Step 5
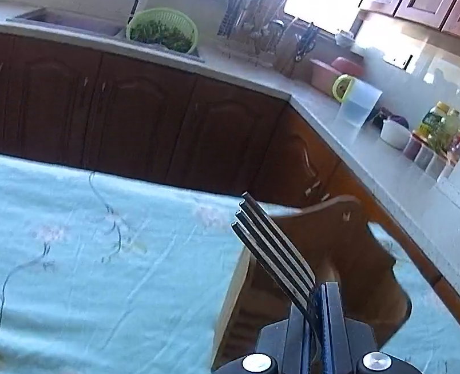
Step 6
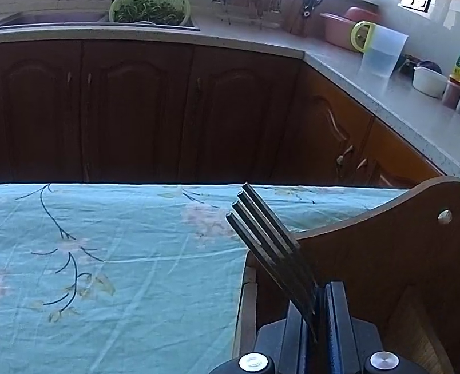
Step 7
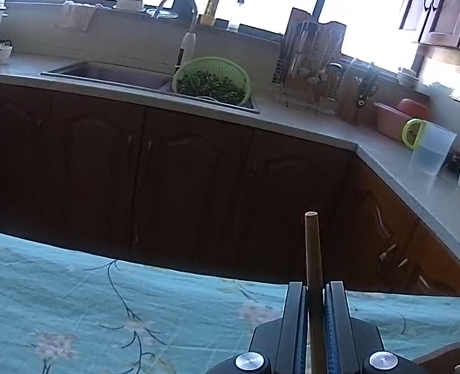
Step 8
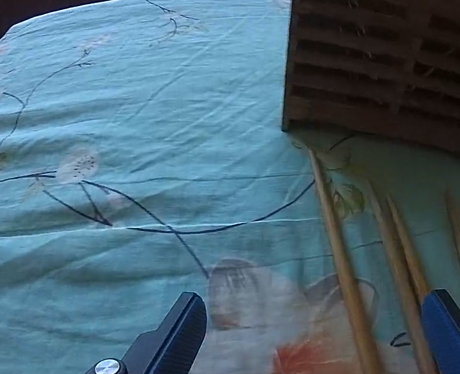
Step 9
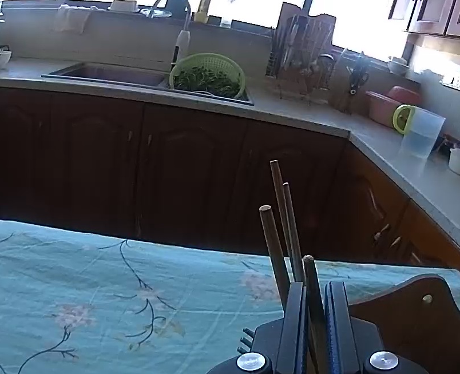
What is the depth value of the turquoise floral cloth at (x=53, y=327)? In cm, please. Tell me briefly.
Estimated at 33 cm.
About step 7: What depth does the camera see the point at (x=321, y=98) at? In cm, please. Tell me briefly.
Depth: 172 cm.
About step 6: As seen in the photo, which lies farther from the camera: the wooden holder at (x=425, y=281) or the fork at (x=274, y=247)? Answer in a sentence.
The wooden holder is farther.
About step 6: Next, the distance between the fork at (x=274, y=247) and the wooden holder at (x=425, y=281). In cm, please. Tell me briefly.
Somewhere around 9 cm.
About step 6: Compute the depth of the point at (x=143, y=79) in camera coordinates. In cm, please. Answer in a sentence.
I'd say 116 cm.
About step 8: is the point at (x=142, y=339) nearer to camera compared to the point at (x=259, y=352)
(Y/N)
Y
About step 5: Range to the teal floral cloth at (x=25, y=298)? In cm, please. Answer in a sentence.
Its depth is about 33 cm.
